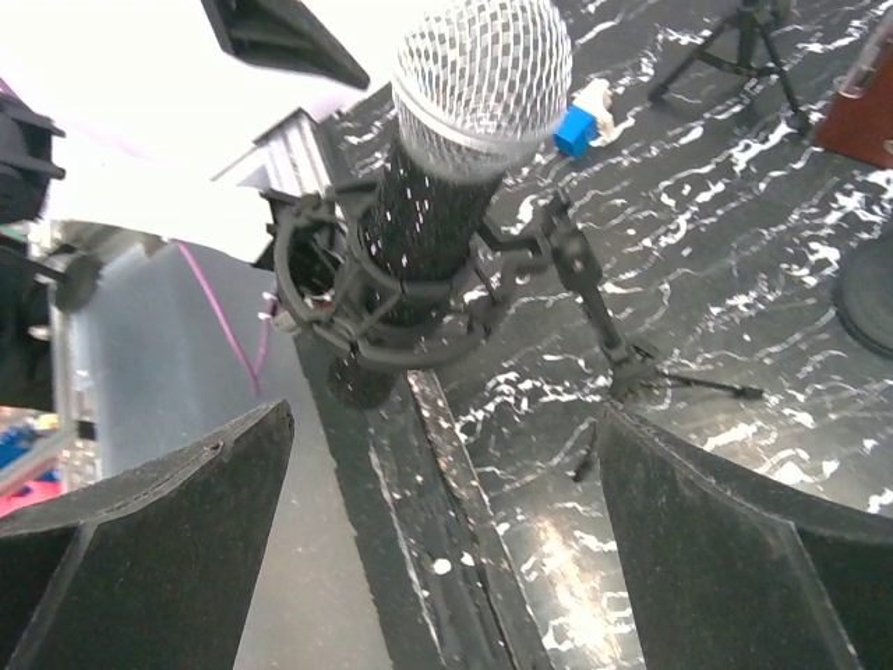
how much further does the gripper need to advance to be level with the microphone at pixel (482, 73)
Measure in millimeters. A rough figure will do.
~58 mm
Exercise: find the lateral displacement from the fingertips to the microphone at pixel (482, 73). Measure in millimeters. A rough figure will do.
10 mm to the right
